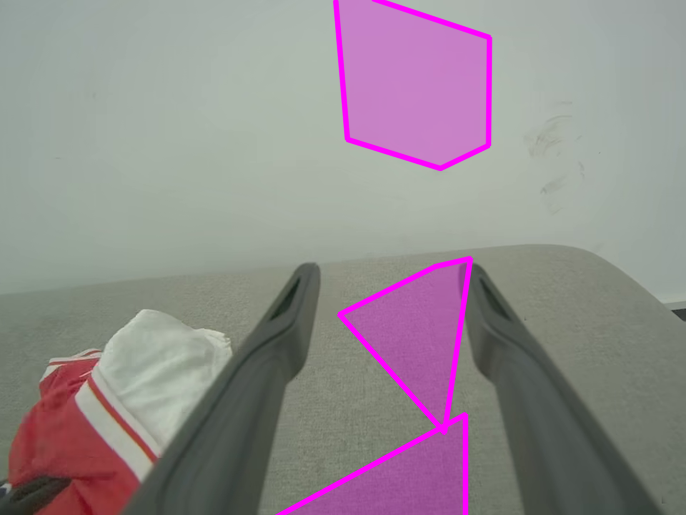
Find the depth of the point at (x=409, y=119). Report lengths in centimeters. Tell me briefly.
Around 56.0 centimetres.

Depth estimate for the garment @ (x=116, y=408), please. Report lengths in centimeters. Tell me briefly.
Approximately 21.9 centimetres.

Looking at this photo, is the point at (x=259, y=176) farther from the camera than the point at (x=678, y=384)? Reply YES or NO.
YES

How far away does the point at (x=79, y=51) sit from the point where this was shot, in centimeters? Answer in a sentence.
I'd estimate 55.1 centimetres.

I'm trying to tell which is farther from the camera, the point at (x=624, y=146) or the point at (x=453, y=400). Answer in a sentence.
I'd go with the point at (x=624, y=146).

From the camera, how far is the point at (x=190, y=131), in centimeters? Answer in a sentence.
The depth is 59.6 centimetres.

